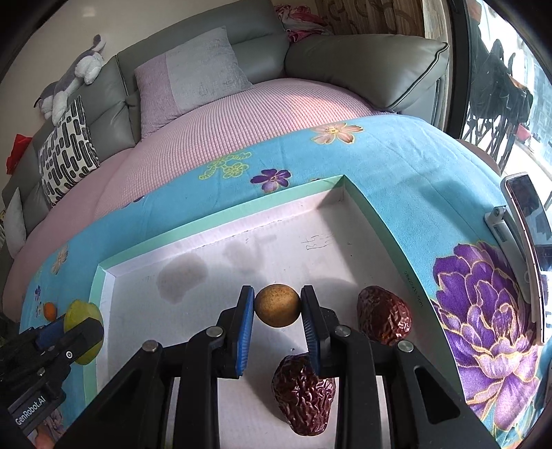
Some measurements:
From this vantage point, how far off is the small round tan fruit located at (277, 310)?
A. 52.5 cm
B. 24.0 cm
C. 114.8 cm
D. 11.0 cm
D. 11.0 cm
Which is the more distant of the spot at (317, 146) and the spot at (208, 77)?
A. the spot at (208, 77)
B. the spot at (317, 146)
A. the spot at (208, 77)
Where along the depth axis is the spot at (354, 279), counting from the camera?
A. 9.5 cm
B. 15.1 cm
B. 15.1 cm
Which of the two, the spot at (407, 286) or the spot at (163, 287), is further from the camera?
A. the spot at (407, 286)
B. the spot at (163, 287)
B. the spot at (163, 287)
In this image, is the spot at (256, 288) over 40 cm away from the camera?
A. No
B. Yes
A. No
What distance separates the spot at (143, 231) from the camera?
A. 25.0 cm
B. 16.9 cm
A. 25.0 cm
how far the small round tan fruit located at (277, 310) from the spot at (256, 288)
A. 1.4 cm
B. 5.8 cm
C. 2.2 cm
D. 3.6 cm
B. 5.8 cm
